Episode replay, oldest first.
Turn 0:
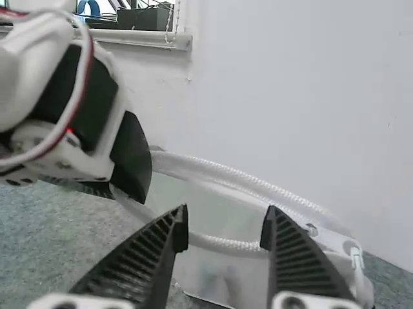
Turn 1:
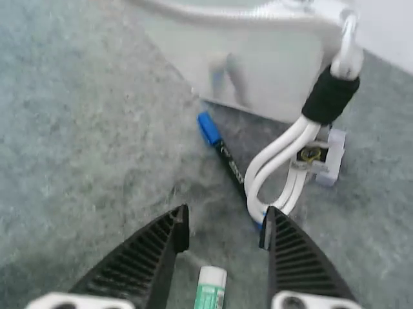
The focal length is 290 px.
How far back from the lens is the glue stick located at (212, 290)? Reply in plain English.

Somewhere near 0.208 metres.

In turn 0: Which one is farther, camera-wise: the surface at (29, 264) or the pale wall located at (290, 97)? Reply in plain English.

Farther: the pale wall located at (290, 97)

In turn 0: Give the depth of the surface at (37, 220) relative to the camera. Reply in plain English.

Its depth is about 0.405 metres.

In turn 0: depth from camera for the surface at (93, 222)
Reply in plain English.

I'd say 0.413 metres.

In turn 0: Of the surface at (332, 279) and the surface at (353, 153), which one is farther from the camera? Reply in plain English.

The surface at (353, 153) sits farther back.

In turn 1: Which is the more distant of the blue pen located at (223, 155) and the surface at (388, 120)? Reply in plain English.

The farther one is the surface at (388, 120).

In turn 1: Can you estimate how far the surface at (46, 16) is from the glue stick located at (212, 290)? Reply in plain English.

They're about 0.396 metres apart.

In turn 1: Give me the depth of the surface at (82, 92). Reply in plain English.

Its depth is about 0.314 metres.

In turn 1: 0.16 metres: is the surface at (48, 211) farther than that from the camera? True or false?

true

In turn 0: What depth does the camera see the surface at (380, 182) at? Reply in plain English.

The surface at (380, 182) sits about 0.381 metres away.

